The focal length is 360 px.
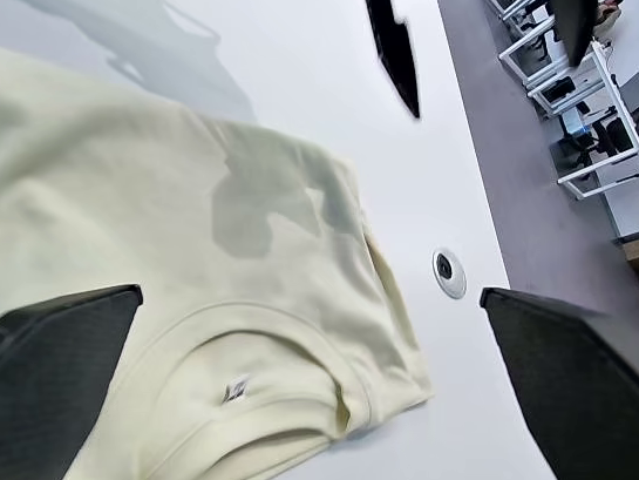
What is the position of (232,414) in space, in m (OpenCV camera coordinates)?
(-0.047, 0.094, 0.185)

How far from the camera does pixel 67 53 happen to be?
8.25 inches

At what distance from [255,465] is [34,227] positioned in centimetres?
16.0

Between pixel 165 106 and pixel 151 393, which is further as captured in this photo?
pixel 165 106

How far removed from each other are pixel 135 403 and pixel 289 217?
156 millimetres

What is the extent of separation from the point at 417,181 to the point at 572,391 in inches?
14.80

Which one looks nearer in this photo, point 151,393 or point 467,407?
point 151,393

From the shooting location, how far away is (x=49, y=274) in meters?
0.159

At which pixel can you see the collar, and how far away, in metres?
[257, 358], 0.207 metres

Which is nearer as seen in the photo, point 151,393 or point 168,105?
point 151,393

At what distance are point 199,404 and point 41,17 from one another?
0.233 metres

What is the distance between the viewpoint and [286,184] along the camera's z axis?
281mm

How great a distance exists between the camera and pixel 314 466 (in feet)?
0.667

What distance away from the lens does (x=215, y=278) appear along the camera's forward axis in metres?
0.210

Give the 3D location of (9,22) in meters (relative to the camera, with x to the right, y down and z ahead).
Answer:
(-0.165, -0.115, 0.194)

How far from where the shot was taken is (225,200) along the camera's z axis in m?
0.238

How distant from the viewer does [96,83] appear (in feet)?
0.692

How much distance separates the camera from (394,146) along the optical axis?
0.417m
